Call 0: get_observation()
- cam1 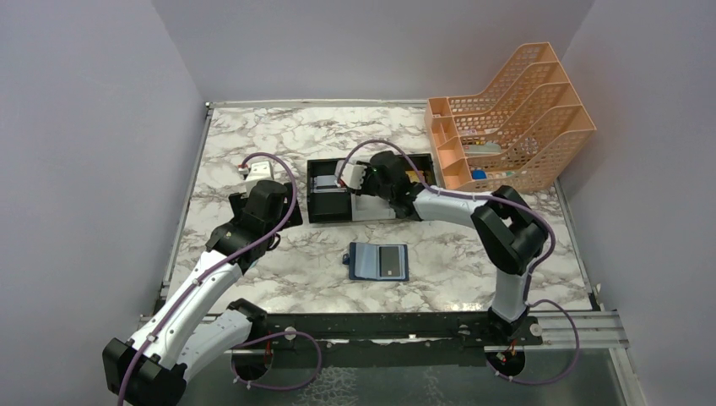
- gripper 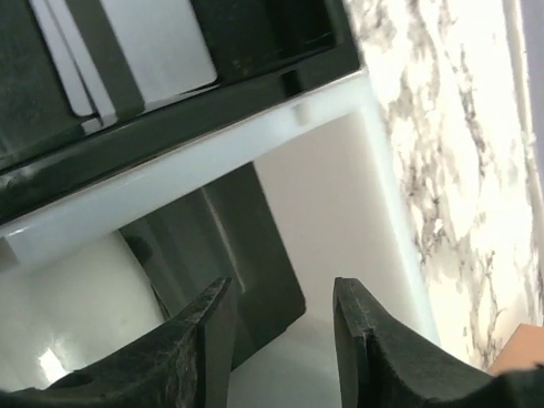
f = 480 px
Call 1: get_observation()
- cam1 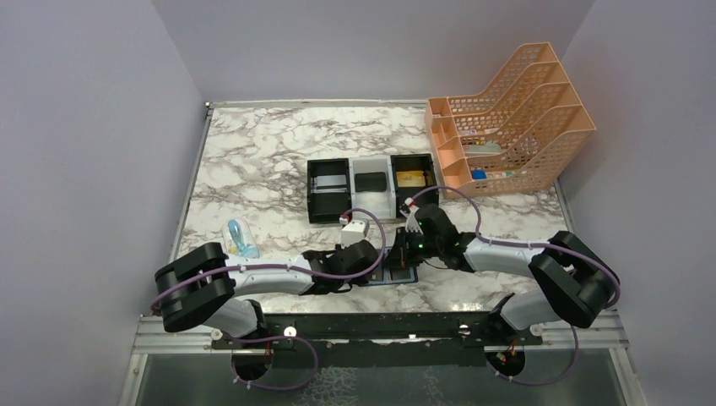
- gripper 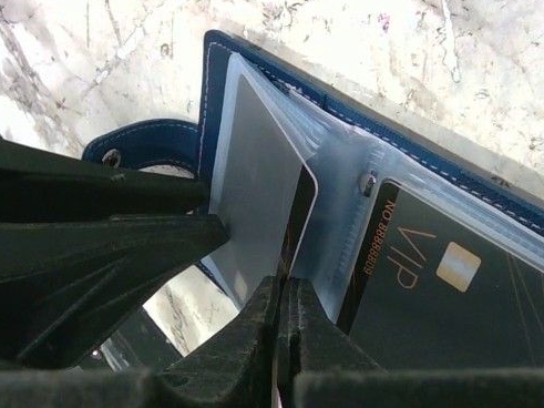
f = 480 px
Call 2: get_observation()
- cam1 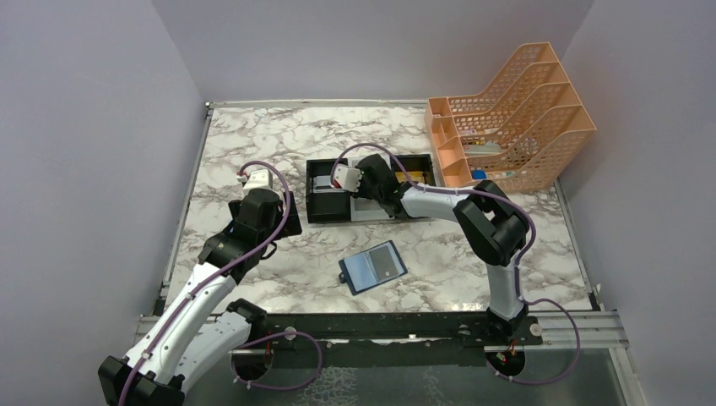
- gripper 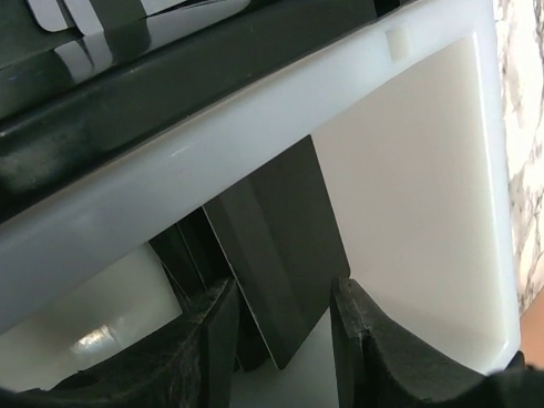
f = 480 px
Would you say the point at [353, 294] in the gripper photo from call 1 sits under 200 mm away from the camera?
yep
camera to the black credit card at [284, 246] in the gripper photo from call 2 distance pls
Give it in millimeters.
167 mm
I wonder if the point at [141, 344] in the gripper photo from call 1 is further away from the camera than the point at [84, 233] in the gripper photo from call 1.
yep
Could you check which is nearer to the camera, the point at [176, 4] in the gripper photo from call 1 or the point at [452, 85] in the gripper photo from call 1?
the point at [452, 85] in the gripper photo from call 1
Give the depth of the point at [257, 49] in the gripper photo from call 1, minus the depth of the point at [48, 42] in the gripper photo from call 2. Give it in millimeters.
40 mm
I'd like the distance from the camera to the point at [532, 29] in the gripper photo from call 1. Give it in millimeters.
102 mm
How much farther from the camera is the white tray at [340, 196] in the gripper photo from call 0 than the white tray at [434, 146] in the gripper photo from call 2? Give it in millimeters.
56 mm
